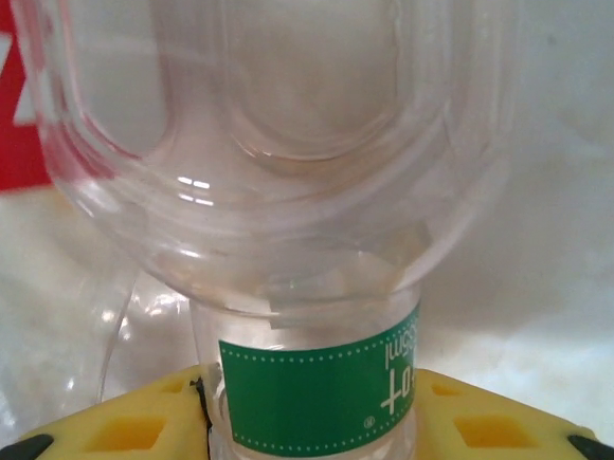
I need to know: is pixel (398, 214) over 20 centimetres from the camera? nope
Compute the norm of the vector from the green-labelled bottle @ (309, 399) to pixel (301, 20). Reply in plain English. Around 8 centimetres, point to point.
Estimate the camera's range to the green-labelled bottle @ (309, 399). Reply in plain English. The depth is 6 centimetres.
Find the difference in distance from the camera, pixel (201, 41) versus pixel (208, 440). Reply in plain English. Looks like 2 centimetres.
